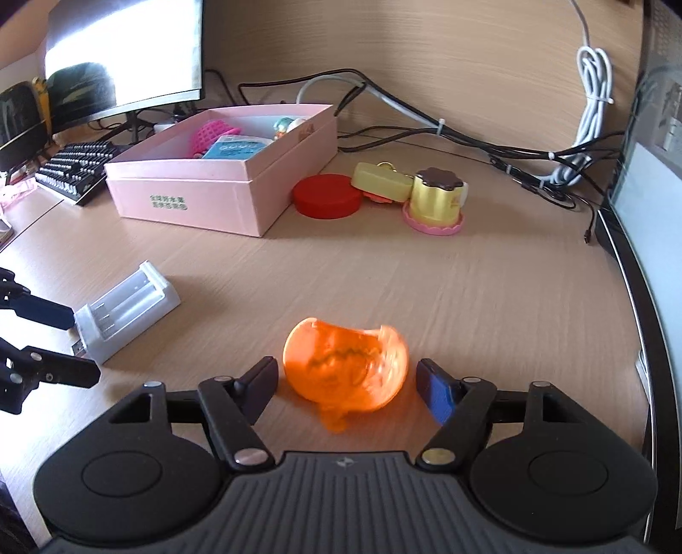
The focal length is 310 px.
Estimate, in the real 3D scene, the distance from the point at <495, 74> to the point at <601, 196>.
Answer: Close to 0.202 metres.
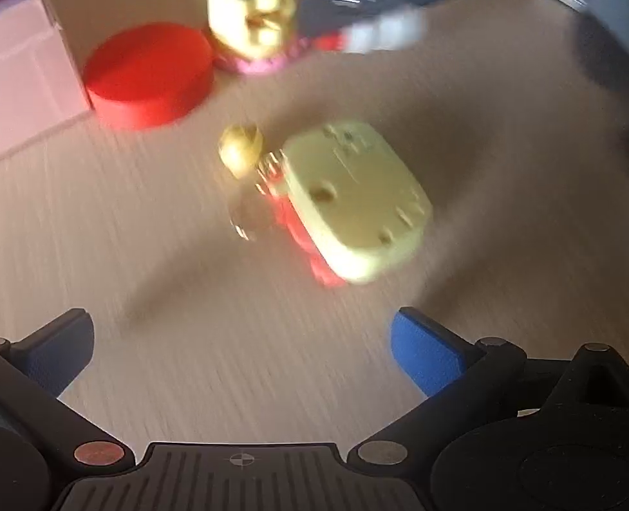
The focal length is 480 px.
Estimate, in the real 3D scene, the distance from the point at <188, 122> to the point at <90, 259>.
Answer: Close to 0.074 metres.
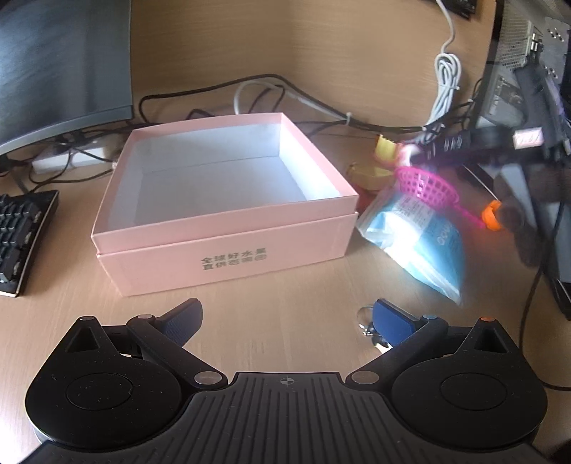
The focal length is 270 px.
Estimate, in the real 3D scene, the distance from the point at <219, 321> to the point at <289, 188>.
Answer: Close to 0.171 metres.
